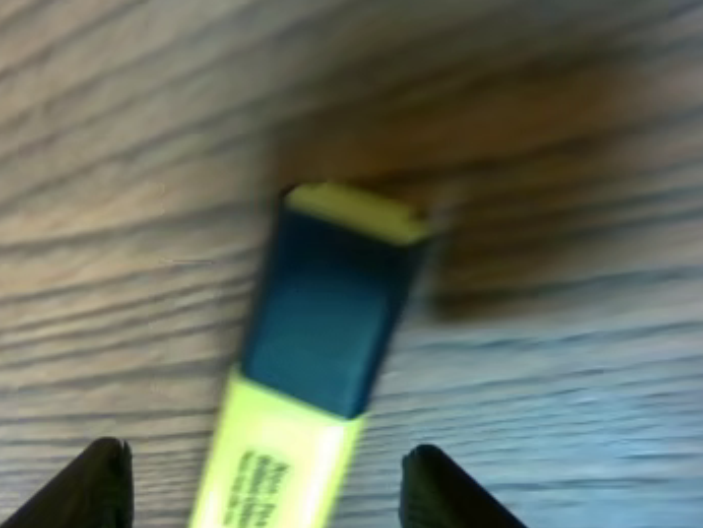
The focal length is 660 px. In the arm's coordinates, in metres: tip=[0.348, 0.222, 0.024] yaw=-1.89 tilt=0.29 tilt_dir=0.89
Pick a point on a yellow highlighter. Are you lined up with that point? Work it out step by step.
Yellow highlighter: pixel (344, 260)
Spot straight below the gripper: (291, 432)
Gap right in the picture ≈ 0.006 m
Gap up in the picture ≈ 0.028 m
Picture right, in the arm's axes = (cos(yaw), sin(yaw)) = (cos(-1.89), sin(-1.89)) = (-0.314, -0.949)
Picture up, in the arm's axes = (-sin(yaw), cos(yaw)) = (0.949, -0.314)
Move = gap right · picture right + gap up · picture up = 0.006 · (-0.314, -0.949) + 0.028 · (0.949, -0.314) = (0.025, -0.014) m
New position = tip + move = (0.348, 0.222) + (0.025, -0.014) = (0.373, 0.208) m
Distance to move = √(0.025² + (-0.014)²) = 0.029 m
Lined up (within 0.02 m)? 0.029 ≥ 0.02, so no
